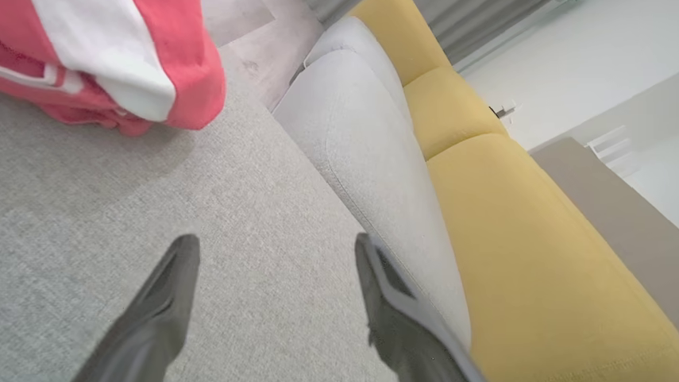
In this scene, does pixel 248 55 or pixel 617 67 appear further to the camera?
pixel 617 67

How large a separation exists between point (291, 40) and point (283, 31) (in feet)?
0.27

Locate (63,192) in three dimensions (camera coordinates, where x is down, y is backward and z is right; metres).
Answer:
(0.000, -0.153, -0.121)

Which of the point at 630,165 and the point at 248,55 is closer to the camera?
the point at 248,55

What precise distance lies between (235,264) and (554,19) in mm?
3526

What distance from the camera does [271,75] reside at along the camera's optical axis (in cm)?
170.3

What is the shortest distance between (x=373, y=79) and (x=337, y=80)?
0.40 meters

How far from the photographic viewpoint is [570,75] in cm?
230.4

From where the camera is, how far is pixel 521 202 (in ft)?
4.01

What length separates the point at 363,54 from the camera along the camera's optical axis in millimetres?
1763

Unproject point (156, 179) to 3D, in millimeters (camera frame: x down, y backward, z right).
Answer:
(-7, -204, -101)

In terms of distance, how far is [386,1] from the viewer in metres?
2.71

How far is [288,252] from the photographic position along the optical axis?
0.919 ft

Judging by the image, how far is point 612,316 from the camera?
0.81 metres

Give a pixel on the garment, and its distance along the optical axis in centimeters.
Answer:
[31, 18], 11.8 centimeters

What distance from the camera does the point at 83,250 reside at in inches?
5.85

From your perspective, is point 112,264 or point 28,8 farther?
point 112,264

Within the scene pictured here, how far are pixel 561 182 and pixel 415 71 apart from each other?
141.8cm
